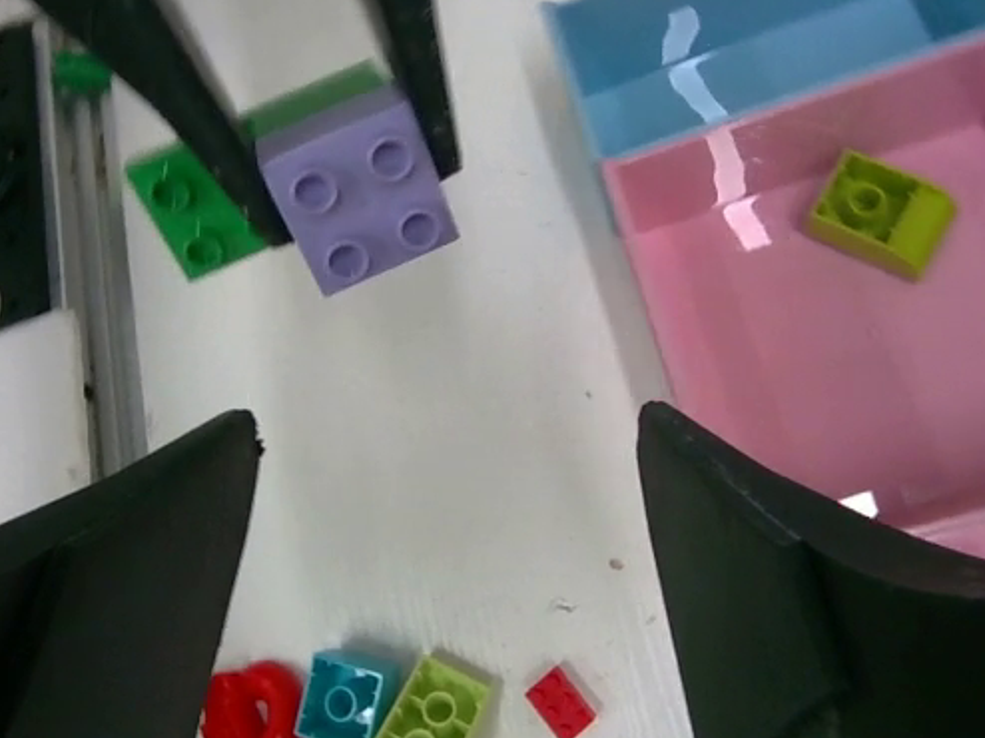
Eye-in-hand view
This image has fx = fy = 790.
> Getting the wide pink bin @ (942, 397) to the purple brick @ (353, 182) means moving it which way on screen, right or left?
A. left
B. right
A
> Which way along the image's horizontal axis does the purple brick @ (353, 182) need to go to meet the green brick @ (876, 212)? Choose left or right.
A. right
B. left
A
> Is the green brick @ (876, 212) narrower than a width of 100 millimeters?
A. No
B. Yes
B
> Taking the wide pink bin @ (942, 397) as the starting point, is the green brick @ (876, 212) up or down in the frame?
A. down
B. up
B
> in terms of distance from the camera, is the wide pink bin @ (942, 397) farther or closer than the purple brick @ (353, 182)?
A. farther
B. closer
A
> Considering only the image's vertical axis, to reach the purple brick @ (353, 182), which way does the wide pink bin @ (942, 397) need to move?
A. down
B. up
B
> hey, quick one: if someone slid the green brick @ (876, 212) over to the purple brick @ (353, 182), would it be getting closer to the camera or farther from it?
A. closer
B. farther
A
